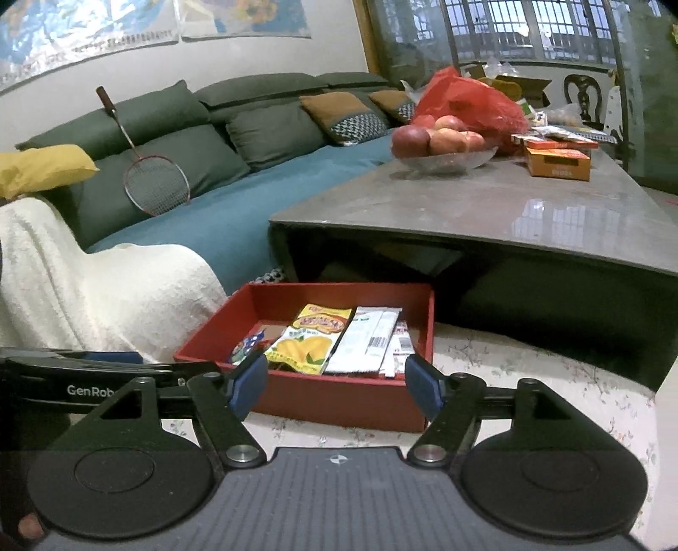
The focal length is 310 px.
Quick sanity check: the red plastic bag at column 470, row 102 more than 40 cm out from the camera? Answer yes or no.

yes

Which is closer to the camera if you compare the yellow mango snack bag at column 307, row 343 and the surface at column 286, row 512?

the surface at column 286, row 512

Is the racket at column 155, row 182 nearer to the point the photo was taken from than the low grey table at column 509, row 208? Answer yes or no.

no

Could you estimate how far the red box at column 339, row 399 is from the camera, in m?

0.279 m

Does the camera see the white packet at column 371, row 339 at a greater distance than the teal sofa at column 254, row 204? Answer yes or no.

no

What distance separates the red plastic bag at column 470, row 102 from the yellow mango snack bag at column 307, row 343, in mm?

679 mm

